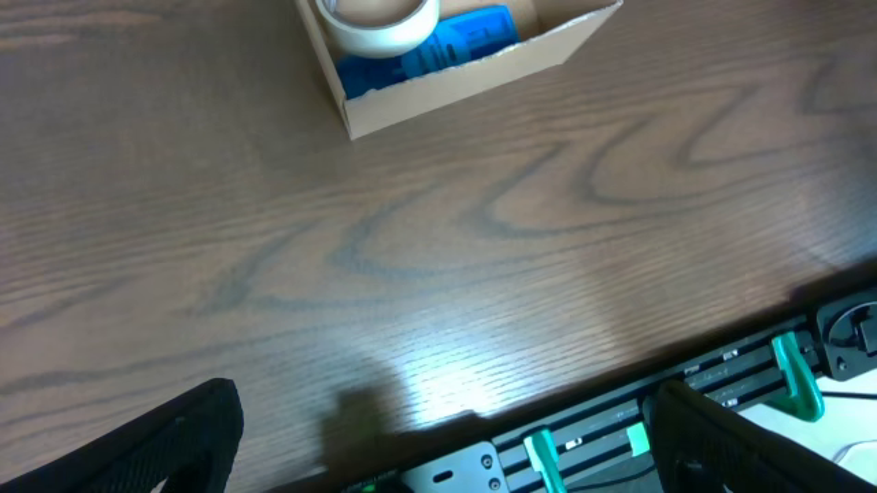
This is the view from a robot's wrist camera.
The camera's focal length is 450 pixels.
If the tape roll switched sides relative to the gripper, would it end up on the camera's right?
yes
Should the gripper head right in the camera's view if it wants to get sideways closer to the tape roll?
no
